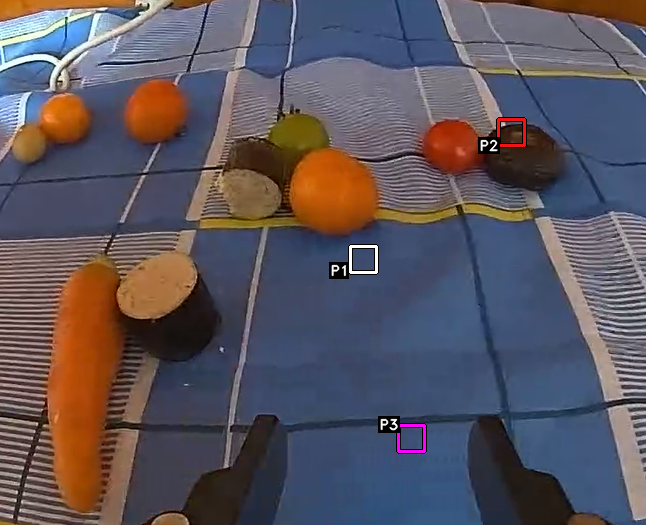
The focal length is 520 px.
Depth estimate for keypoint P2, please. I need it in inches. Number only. 9.8
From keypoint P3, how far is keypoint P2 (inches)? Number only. 6.7
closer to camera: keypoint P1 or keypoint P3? keypoint P3
